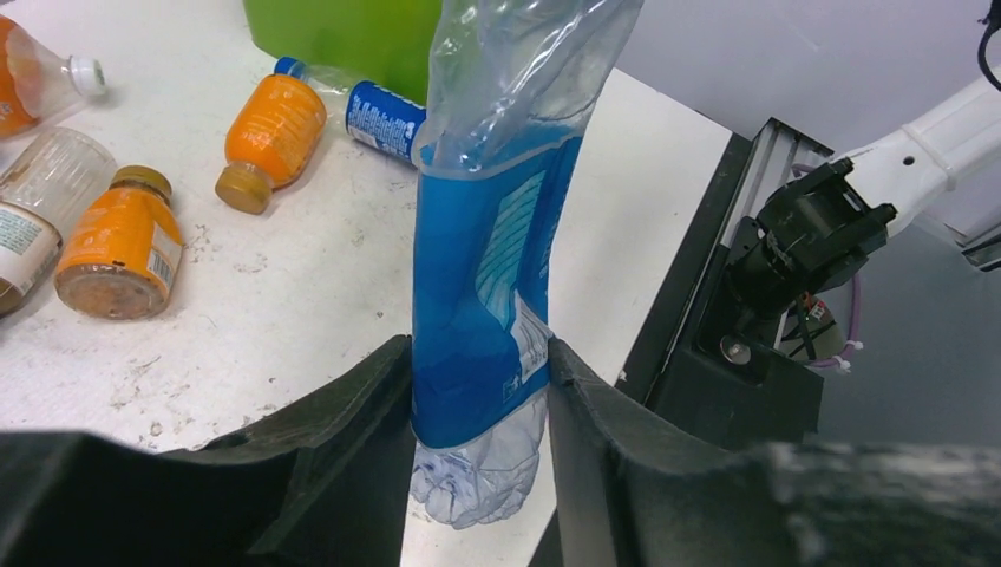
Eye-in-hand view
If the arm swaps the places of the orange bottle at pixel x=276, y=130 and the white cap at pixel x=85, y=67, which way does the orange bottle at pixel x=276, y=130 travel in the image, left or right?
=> left
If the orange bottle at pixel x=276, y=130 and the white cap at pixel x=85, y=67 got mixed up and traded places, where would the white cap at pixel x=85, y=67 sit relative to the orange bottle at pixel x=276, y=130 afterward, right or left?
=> right
